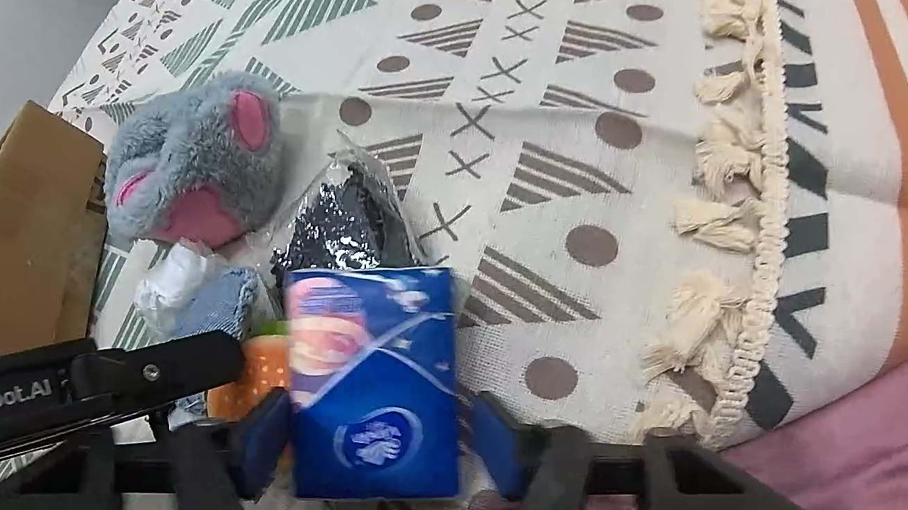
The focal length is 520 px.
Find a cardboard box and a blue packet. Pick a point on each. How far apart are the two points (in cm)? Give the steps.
Cardboard box: at (14, 266), depth ≈ 24.3 cm
Blue packet: at (371, 338), depth ≈ 13.6 cm
Difference in the image plane ≈ 21.1 cm
Depth difference = 24.3 - 13.6 = 10.7 cm
Straight-line distance = √(difference in the image plane² + depth difference²) = √(21.1² + 10.7²) = 23.7 cm
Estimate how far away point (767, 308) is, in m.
0.119
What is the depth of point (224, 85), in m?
0.216
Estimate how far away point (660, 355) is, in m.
0.133
